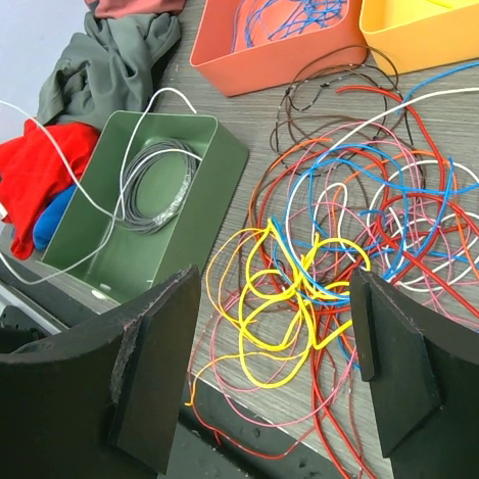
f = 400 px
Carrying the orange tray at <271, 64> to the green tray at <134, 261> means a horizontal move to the left in the frame.
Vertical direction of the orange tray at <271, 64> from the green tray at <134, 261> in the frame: up
